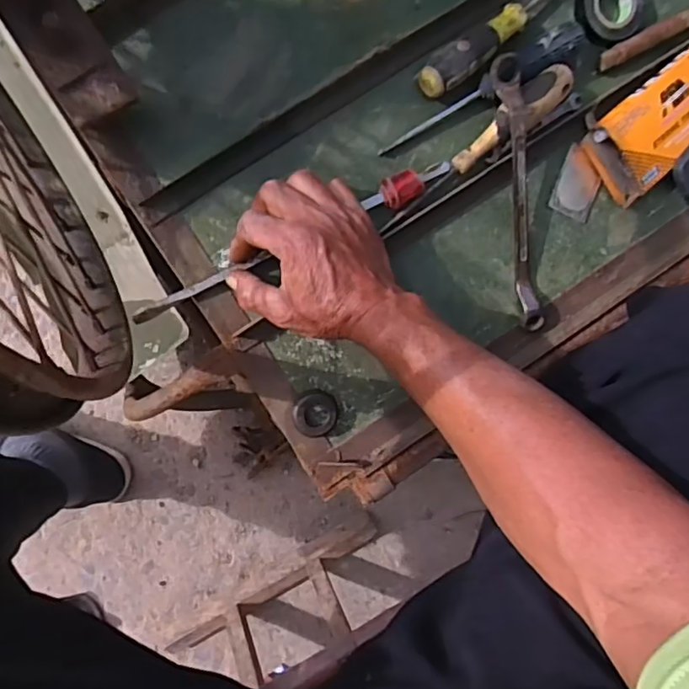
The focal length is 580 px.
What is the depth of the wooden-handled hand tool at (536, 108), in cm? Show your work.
Edge pixels: (454, 171), (571, 68)
Real size parallel to the image plane ~ 12.7 cm
Size in pixels = sqrt((571 - 454)**2 + (171 - 68)**2) = 156 px
Depth = focal length * real size / size in pixels = 580 * 12.7 / 156 = 47.2 cm
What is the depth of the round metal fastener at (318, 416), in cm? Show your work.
Edge pixels: (316, 388), (316, 438)
Real size parallel to the image plane ~ 4.2 cm
Size in pixels = 438 - 388 = 50 px
Depth = focal length * real size / size in pixels = 580 * 4.2 / 50 = 48.7 cm
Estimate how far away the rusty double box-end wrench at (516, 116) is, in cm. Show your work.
Edge pixels: (504, 54), (535, 330)
Real size parallel to the image plane ~ 23.2 cm
Size in pixels = sqrt((535 - 504)**2 + (330 - 54)**2) = 278 px
Depth = focal length * real size / size in pixels = 580 * 23.2 / 278 = 48.4 cm
